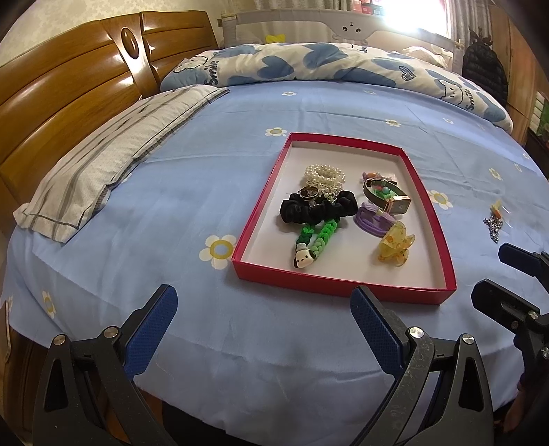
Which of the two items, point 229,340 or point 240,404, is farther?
point 229,340

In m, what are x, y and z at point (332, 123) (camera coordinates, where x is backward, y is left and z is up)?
(-0.447, -0.135, 0.229)

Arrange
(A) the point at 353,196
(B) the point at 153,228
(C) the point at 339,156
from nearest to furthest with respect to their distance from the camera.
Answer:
(A) the point at 353,196 → (B) the point at 153,228 → (C) the point at 339,156

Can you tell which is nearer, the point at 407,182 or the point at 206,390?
the point at 206,390

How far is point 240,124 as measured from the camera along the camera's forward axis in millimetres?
470

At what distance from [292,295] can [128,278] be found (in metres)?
0.18

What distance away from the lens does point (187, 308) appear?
6.94 inches

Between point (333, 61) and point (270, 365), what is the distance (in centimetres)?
100.6

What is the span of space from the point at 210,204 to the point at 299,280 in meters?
0.17

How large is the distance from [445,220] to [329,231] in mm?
189

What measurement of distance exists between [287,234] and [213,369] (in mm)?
154

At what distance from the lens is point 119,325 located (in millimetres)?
158

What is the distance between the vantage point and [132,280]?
0.20 meters

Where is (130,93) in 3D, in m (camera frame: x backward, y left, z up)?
(-0.660, 0.624, 0.580)

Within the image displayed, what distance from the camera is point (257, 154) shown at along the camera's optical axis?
1.192ft

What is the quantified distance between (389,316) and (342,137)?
344 millimetres

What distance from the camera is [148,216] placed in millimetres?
268

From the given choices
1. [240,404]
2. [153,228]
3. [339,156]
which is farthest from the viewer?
[339,156]

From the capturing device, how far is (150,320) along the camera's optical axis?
76 millimetres

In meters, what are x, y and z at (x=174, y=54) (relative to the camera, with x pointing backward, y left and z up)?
(-0.850, 0.555, 0.978)

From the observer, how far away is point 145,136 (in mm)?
419

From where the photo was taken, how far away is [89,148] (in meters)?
0.38
